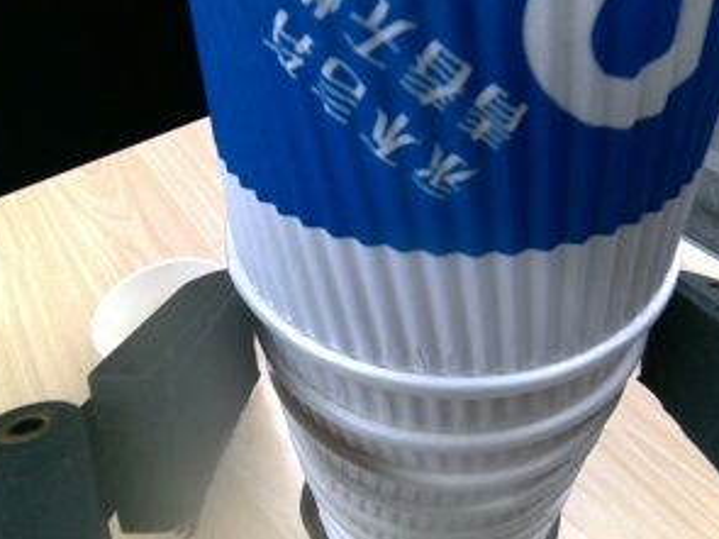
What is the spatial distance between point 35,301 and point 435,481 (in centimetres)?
43.9

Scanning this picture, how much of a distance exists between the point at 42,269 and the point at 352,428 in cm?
45.9

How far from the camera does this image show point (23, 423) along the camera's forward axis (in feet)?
0.218

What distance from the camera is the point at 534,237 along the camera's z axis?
0.166 ft

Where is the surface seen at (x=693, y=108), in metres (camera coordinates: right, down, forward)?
(0.031, -0.015, 0.047)

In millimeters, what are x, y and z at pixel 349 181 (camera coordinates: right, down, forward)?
(-1, -8, 50)

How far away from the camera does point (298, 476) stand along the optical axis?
31.6 centimetres

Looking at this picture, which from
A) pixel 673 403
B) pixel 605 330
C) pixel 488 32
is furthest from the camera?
pixel 673 403

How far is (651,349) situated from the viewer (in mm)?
90

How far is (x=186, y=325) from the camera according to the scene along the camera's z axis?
0.077 m

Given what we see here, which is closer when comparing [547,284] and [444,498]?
[547,284]

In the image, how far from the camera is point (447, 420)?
6.7 cm

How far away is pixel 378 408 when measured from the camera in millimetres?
69

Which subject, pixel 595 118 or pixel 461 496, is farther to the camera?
pixel 461 496

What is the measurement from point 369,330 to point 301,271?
0.010m

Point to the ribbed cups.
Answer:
(459, 340)

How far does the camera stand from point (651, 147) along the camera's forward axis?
0.155 feet
